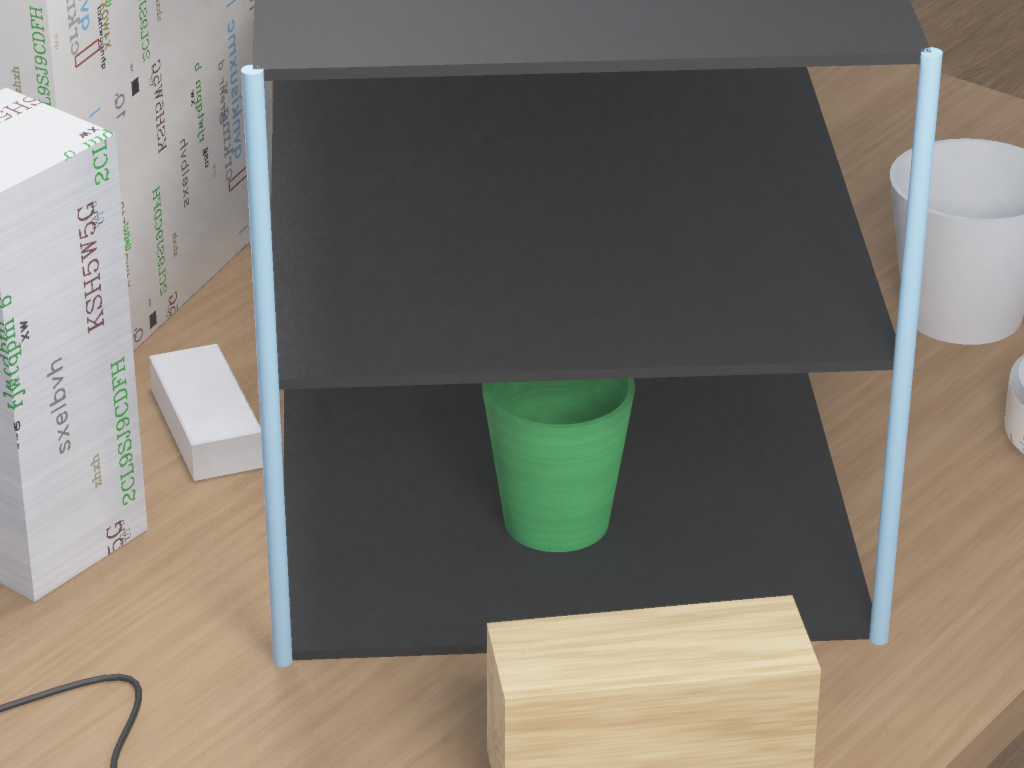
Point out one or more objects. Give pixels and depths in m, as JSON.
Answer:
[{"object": "cup", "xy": [558, 461], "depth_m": 1.306}]

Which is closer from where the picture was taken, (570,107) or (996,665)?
(996,665)

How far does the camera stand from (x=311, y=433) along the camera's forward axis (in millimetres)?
1426

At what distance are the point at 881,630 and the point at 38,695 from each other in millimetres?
375

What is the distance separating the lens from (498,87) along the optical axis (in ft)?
4.683

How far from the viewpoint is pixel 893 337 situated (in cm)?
123.1

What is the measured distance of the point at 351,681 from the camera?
127.0 cm

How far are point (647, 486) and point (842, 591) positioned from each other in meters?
0.120

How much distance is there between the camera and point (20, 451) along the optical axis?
1273 millimetres

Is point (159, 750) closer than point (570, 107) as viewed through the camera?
Yes

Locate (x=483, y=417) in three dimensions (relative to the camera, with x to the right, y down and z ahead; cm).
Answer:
(-1.4, 1.7, 143.9)

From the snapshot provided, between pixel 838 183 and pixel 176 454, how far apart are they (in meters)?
0.352

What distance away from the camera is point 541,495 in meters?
1.321

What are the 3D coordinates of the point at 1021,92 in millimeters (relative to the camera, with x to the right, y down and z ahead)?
(590, -338, 3326)

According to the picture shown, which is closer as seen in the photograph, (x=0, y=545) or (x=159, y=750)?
(x=159, y=750)

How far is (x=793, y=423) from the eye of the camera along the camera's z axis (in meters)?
1.435

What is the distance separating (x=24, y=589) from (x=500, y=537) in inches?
8.74

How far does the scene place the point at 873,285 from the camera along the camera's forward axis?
1267mm
